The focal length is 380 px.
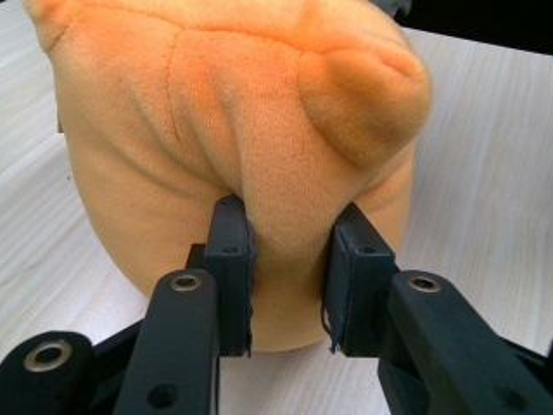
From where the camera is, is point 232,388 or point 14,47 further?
point 14,47

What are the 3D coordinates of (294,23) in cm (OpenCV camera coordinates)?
(0.4, -4.2, 8.5)

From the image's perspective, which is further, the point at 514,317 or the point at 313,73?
the point at 514,317

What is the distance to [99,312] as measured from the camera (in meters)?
0.168

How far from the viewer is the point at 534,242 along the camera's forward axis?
198 millimetres

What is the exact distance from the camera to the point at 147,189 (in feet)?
0.354

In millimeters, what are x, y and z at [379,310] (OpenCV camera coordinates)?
(21, 22, 80)

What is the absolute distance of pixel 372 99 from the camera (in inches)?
3.10

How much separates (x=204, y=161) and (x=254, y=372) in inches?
3.89

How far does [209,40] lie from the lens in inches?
4.18

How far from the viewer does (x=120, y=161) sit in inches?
4.08

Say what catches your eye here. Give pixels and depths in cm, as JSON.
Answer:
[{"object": "orange plush toy", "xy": [247, 130], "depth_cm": 8.6}]

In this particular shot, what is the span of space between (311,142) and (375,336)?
0.147ft

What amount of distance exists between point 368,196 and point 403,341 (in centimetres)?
4.9

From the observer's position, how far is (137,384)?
0.158 feet

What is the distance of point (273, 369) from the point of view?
15.5cm

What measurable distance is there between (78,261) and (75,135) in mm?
101

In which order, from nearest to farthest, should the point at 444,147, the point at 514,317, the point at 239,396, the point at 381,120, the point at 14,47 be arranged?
the point at 381,120 → the point at 239,396 → the point at 514,317 → the point at 444,147 → the point at 14,47
